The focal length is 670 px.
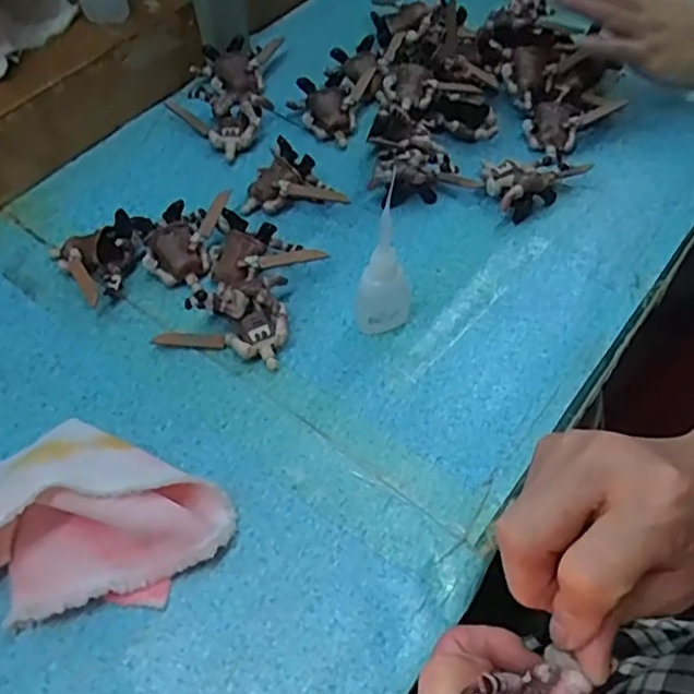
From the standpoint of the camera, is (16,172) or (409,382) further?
(16,172)

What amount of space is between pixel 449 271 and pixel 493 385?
9.2 cm

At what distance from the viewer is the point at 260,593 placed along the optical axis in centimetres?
34.1

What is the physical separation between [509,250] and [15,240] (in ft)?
1.137

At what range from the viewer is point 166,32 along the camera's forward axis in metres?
0.533

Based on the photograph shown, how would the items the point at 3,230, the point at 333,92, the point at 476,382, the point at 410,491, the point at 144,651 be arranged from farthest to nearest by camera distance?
1. the point at 333,92
2. the point at 3,230
3. the point at 476,382
4. the point at 410,491
5. the point at 144,651

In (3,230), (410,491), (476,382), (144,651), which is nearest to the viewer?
(144,651)

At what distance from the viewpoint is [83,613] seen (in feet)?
1.089

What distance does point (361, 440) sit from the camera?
1.274 feet

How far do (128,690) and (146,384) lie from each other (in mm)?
168

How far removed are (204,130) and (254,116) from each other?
0.045 meters

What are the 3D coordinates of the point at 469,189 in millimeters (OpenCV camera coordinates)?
(91, -116, 496)

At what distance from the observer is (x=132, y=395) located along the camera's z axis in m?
0.405

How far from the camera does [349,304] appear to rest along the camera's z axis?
441 millimetres

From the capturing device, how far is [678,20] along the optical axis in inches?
19.53

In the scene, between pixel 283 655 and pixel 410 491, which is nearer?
pixel 283 655

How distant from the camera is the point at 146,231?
0.446 meters

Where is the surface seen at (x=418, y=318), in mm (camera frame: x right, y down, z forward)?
(46, -19, 436)

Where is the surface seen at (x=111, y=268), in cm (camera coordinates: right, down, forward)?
(-15.4, -5.1, 44.1)

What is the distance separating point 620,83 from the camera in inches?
21.55

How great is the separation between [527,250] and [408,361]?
129mm

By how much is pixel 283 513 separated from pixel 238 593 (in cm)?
4.6
